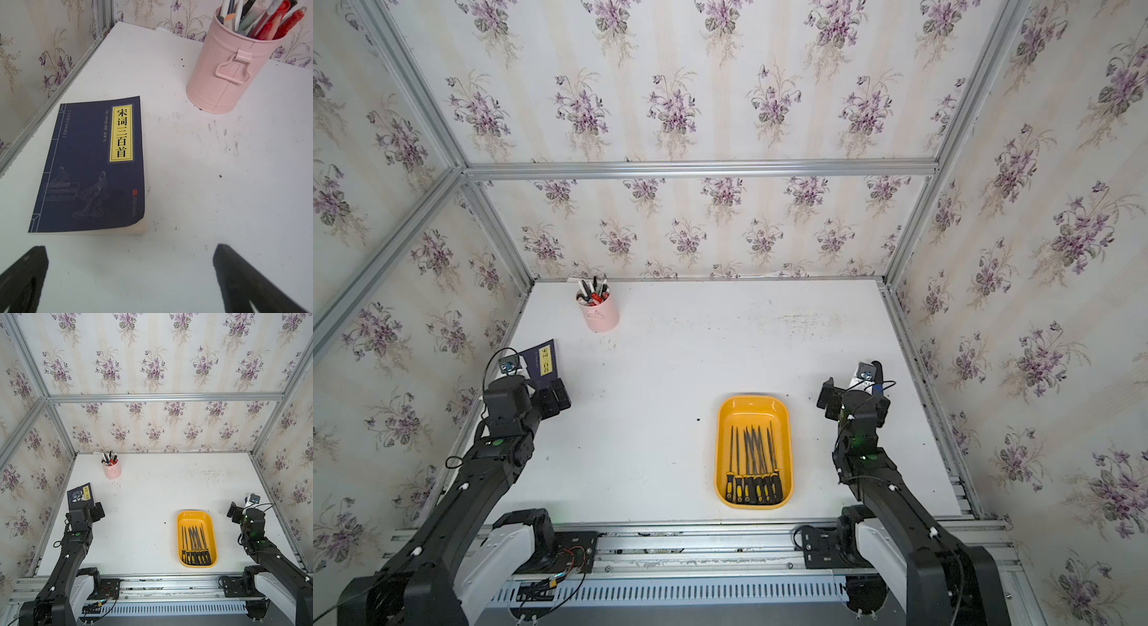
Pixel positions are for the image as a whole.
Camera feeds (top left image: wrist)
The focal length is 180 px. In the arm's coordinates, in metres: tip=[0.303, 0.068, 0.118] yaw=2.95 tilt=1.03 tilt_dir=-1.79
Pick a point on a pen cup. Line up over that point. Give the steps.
Pen cup: at (225, 67)
Where the gripper would land: (126, 262)
Error right in the picture ≈ 0.126 m
Error up in the picture ≈ 0.205 m
Picture right, in the arm's axes = (cos(yaw), sin(yaw)) = (cos(2.95), sin(2.95)) = (-0.982, 0.190)
Picture up, in the arm's axes = (-sin(yaw), cos(yaw)) = (-0.190, -0.982)
Move = error right × picture right + error up × picture up = 0.126 × (-0.982, 0.190) + 0.205 × (-0.190, -0.982) = (-0.163, -0.177) m
Target = tip + move = (0.303, 0.068) + (-0.163, -0.177) = (0.140, -0.109) m
Length of the move = √((-0.163)² + (-0.177)²) = 0.241 m
Lined up before the move (within 0.02 m)? 0.241 ≥ 0.02, so no
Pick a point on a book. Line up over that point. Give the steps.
Book: at (95, 162)
Where the gripper would land: (126, 262)
Error right in the picture ≈ -0.042 m
Error up in the picture ≈ 0.106 m
Picture right, in the arm's axes = (cos(yaw), sin(yaw)) = (cos(2.95), sin(2.95)) = (-0.982, 0.190)
Picture up, in the arm's axes = (-sin(yaw), cos(yaw)) = (-0.190, -0.982)
Move = error right × picture right + error up × picture up = -0.042 × (-0.982, 0.190) + 0.106 × (-0.190, -0.982) = (0.021, -0.112) m
Target = tip + move = (0.303, 0.068) + (0.021, -0.112) = (0.324, -0.044) m
Length of the move = √(0.021² + (-0.112)²) = 0.114 m
Lined up before the move (within 0.02 m)? 0.114 ≥ 0.02, so no
